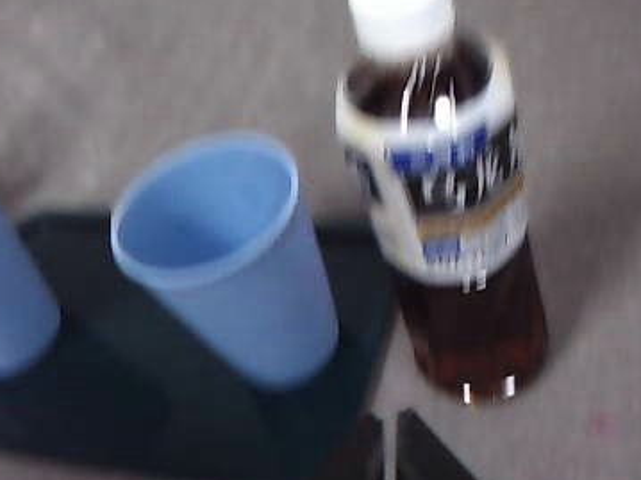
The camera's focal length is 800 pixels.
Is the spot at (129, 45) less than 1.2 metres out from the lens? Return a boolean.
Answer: true
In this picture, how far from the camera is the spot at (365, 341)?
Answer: roughly 40.2 centimetres
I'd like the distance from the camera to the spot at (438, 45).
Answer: roughly 24.8 centimetres
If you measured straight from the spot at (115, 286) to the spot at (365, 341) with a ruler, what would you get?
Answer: roughly 16.2 centimetres
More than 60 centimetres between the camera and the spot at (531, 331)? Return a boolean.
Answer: false
